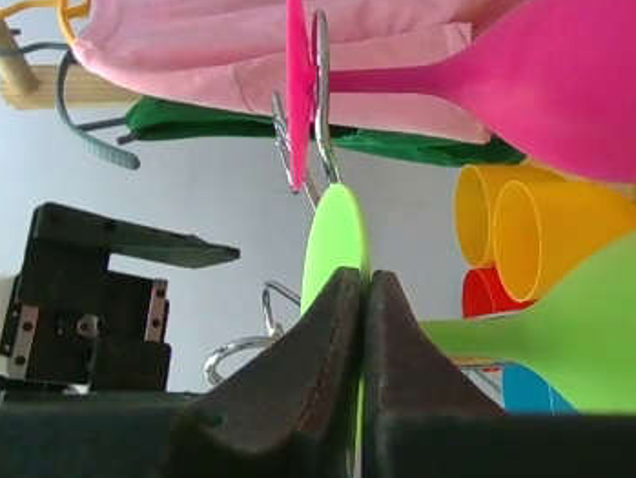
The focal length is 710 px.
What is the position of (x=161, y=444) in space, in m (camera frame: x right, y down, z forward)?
(-0.007, 0.009, 0.034)

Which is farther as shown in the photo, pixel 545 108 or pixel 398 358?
pixel 545 108

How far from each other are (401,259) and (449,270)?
0.078 meters

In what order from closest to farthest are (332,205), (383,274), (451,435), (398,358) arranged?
(451,435) → (398,358) → (383,274) → (332,205)

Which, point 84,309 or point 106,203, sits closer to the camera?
point 84,309

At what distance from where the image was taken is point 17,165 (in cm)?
97.5

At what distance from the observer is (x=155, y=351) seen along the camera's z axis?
0.482m

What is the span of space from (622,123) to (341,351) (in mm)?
158

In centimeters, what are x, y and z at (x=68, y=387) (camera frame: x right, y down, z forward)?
(-15.4, 9.2, 46.6)

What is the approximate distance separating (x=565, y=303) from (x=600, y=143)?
71mm

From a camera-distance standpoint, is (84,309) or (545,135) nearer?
(545,135)

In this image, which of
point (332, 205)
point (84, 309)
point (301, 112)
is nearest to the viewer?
point (332, 205)

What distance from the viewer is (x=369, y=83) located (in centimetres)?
24.3

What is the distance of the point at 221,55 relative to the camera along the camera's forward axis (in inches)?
21.00

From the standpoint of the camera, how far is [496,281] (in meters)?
0.548

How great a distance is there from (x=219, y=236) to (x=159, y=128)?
436 millimetres

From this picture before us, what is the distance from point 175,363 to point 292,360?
0.976 metres

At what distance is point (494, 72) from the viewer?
23.0 cm

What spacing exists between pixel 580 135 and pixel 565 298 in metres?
0.069

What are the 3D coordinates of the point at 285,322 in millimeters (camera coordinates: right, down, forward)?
(-45, 119, 1049)

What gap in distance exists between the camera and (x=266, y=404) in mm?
81

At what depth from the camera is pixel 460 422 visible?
0.109 feet

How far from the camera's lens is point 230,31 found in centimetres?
55.0
